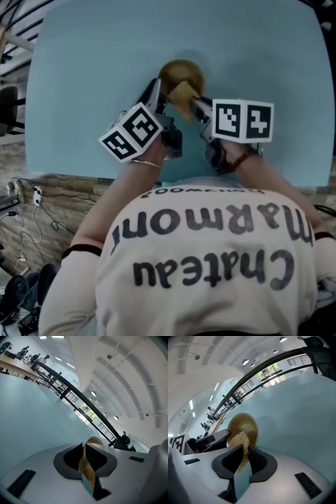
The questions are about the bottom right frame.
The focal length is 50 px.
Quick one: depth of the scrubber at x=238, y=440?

Depth: 11.8 cm.

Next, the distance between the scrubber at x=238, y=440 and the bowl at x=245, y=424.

approx 5.8 cm

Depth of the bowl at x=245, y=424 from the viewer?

Roughly 16.0 cm.

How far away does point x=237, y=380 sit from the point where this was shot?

401.7 cm.

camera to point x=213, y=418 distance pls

I'd say 162.8 cm.

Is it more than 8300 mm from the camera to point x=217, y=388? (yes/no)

No

